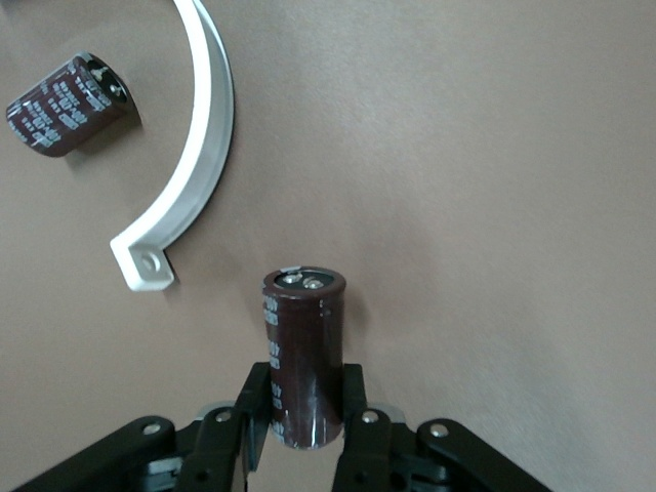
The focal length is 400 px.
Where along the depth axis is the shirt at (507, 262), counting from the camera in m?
I can't spot any shirt.
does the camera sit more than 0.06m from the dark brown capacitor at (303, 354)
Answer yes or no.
yes
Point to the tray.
I can't find the tray in this picture.
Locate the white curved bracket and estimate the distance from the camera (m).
(196, 154), 0.169m
